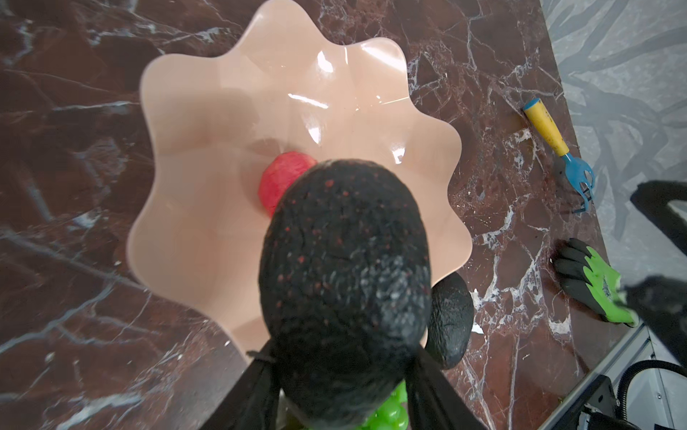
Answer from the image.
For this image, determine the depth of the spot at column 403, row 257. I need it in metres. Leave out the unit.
0.070
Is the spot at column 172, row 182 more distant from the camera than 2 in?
Yes
